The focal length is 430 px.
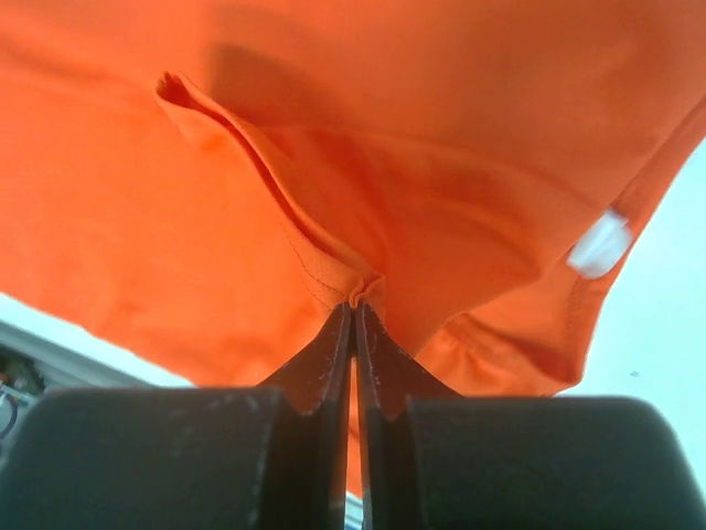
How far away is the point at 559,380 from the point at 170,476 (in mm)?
206

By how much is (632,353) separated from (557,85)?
124 mm

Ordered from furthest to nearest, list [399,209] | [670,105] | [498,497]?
1. [399,209]
2. [670,105]
3. [498,497]

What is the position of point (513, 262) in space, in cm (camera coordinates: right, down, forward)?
(6.7, -0.4, 18.0)

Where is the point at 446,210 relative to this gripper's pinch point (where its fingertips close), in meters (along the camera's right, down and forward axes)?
(0.042, -0.044, 0.039)

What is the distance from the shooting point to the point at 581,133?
0.157m

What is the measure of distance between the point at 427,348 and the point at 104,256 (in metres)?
0.237

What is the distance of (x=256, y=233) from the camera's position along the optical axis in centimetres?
23.7

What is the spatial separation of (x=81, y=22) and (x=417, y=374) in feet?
0.794

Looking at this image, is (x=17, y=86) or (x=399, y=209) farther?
(x=17, y=86)

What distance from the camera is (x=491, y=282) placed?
0.180m

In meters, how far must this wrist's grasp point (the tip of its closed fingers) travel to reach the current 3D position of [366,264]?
0.025

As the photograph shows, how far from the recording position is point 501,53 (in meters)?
0.150

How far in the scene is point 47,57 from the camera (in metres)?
0.232

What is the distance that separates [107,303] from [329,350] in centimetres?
29.7

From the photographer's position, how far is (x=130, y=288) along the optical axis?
12.32 inches

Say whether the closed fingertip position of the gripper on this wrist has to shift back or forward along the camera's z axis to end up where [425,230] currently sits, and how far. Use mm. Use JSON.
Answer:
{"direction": "forward", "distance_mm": 42}

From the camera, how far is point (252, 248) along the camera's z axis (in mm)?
244

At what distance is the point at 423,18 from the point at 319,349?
0.122 meters

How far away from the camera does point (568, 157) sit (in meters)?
0.162

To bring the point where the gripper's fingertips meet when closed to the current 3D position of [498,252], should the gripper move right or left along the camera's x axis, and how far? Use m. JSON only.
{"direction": "right", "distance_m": 0.062}

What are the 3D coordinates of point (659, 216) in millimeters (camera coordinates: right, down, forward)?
(115, -20, 161)

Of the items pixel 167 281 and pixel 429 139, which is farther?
pixel 167 281

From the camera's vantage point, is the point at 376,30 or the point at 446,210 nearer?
the point at 376,30

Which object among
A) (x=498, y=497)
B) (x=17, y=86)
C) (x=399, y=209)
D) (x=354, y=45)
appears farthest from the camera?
(x=17, y=86)

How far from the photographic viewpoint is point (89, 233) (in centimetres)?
29.9

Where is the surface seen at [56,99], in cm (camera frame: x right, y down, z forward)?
(-17.2, -9.8, 24.6)
